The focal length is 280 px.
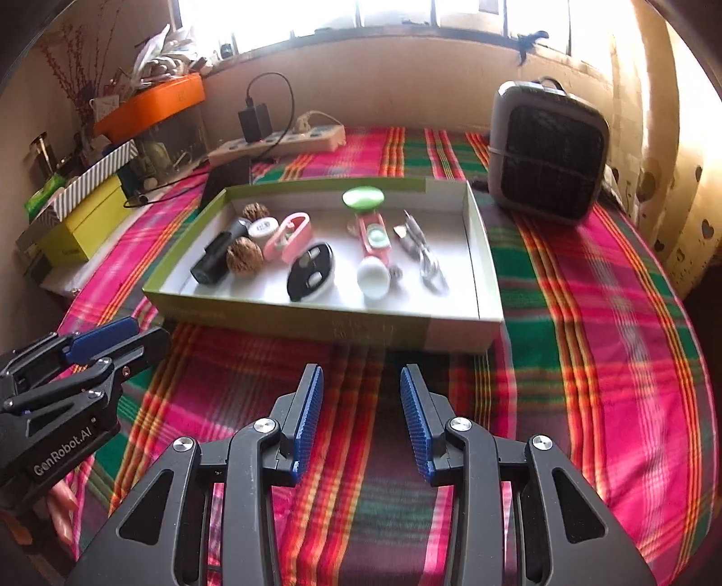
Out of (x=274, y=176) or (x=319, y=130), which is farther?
(x=319, y=130)

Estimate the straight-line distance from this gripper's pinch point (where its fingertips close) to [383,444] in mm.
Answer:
36

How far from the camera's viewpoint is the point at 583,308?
0.521ft

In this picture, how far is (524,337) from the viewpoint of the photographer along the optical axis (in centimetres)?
15.2

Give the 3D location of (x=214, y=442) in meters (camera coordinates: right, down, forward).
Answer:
(-0.046, 0.045, 0.072)

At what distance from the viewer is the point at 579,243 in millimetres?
205

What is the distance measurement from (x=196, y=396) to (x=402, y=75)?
0.57 metres

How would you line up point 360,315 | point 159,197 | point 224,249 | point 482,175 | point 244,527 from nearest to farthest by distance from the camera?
point 244,527 → point 360,315 → point 224,249 → point 482,175 → point 159,197

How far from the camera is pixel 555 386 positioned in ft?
0.42

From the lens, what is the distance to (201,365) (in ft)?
0.53

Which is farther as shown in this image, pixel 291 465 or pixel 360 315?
pixel 360 315

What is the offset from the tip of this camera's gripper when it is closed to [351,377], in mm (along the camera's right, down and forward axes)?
(-5, 5, 20)

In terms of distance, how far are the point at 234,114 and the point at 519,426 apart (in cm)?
71.0

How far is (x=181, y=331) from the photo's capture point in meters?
0.18

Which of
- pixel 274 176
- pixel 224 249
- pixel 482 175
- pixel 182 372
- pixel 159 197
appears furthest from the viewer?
pixel 159 197

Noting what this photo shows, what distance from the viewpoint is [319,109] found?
465mm

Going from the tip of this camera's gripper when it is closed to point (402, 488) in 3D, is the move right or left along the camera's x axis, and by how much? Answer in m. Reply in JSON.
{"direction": "right", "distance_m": 0.019}

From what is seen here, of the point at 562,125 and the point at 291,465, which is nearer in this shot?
the point at 291,465

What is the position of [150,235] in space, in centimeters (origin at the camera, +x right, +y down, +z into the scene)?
(-28.3, -9.1, 29.1)

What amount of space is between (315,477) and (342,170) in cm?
32.6

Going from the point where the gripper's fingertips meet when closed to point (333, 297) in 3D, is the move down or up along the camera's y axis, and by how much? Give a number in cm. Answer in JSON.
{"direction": "up", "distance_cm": 4.0}

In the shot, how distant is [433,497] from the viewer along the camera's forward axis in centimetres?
10.4

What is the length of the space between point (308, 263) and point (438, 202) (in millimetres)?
134

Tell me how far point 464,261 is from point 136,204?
57.1 centimetres

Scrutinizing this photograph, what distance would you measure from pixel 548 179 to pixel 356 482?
271mm

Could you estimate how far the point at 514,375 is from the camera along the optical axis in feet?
0.45

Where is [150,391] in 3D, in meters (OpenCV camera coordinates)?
(-0.149, 0.064, 0.149)
